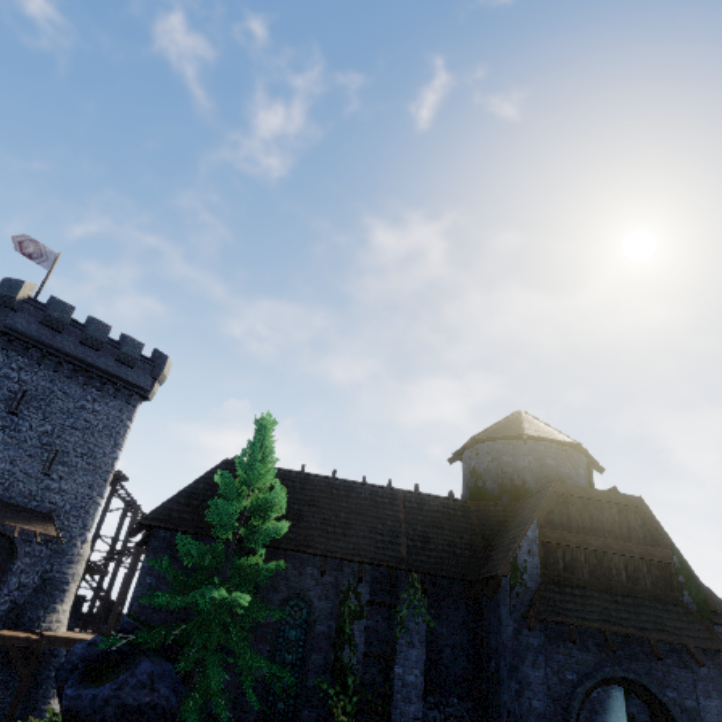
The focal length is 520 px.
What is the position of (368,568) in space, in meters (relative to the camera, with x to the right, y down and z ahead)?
(0.20, 7.28, 19.12)

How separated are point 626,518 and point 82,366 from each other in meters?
30.1

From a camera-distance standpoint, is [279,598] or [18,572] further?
[18,572]

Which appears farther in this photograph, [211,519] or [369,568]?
[369,568]

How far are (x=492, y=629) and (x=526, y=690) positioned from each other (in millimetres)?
2649

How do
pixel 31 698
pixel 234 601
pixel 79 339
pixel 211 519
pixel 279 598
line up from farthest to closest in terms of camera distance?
pixel 79 339, pixel 31 698, pixel 279 598, pixel 211 519, pixel 234 601

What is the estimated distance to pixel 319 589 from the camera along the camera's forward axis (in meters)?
18.8

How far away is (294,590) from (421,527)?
17.4 feet

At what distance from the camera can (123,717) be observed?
13485 mm

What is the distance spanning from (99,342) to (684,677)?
32.5 metres

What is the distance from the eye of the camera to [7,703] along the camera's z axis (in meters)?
26.3

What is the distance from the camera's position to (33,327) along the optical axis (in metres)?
29.8

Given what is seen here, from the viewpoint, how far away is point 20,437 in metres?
28.9

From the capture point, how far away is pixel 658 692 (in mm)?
15938

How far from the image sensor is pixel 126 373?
34.1 m

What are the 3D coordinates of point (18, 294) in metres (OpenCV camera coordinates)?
(-19.94, -3.90, 28.96)

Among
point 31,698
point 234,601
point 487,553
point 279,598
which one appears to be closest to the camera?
point 234,601

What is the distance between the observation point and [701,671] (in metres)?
16.5

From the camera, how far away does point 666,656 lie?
1661 centimetres

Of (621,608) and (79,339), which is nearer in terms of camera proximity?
(621,608)

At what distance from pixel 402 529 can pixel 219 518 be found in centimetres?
762

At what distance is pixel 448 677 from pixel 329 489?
293 inches

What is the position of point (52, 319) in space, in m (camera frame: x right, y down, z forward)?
(-18.71, -2.51, 30.37)
